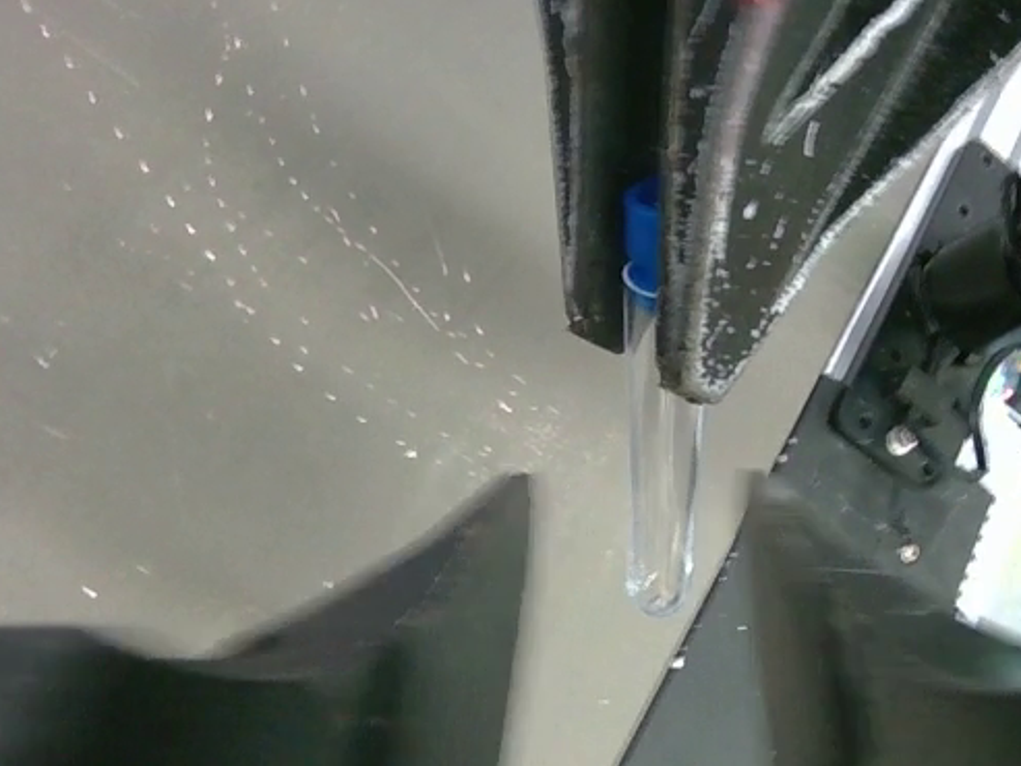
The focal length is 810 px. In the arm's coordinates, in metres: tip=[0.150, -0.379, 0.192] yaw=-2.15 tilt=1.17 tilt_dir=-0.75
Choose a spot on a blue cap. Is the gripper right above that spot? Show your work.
Blue cap: at (640, 197)
Where the gripper would land: (464, 554)
Error right in the picture ≈ -0.021 m (measured in the arm's xy plane; from this camera angle, the point appears right of the landing spot)
Error up in the picture ≈ 0.030 m
Picture right, in the arm's axes = (cos(yaw), sin(yaw)) = (cos(-2.15), sin(-2.15)) = (-0.547, -0.837)
Picture up, in the arm's axes = (-sin(yaw), cos(yaw)) = (0.837, -0.547)
Move = error right × picture right + error up × picture up = -0.021 × (-0.547, -0.837) + 0.030 × (0.837, -0.547) = (0.037, 0.001) m
New position = tip + move = (0.150, -0.379) + (0.037, 0.001) = (0.187, -0.378) m
Distance to move = √(0.037² + 0.001²) = 0.037 m
Lined up (within 0.02 m)? 0.037 ≥ 0.02, so no
